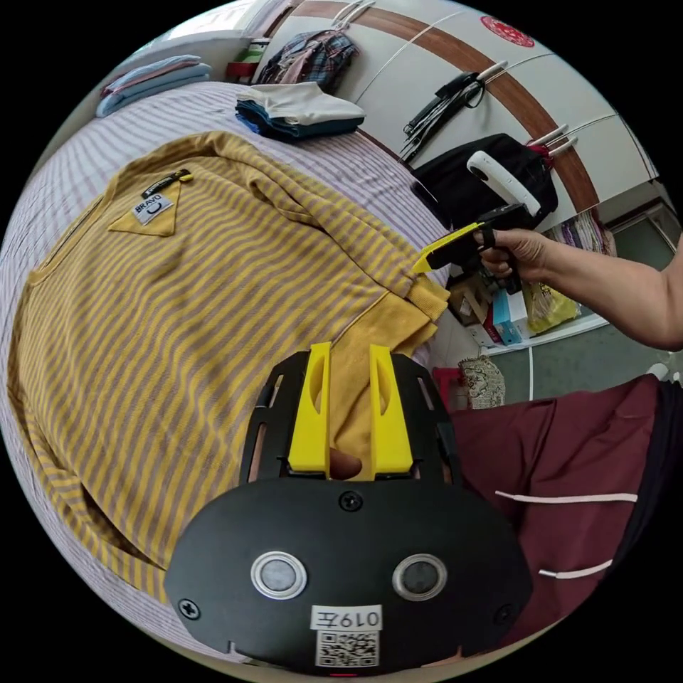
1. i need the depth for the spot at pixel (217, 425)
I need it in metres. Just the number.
0.145
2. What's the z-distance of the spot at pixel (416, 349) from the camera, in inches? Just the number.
9.4
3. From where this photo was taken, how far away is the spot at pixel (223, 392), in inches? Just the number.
6.1
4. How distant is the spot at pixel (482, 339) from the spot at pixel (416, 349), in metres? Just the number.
1.542
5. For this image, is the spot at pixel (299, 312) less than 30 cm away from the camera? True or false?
True
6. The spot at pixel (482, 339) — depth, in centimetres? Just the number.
139.4
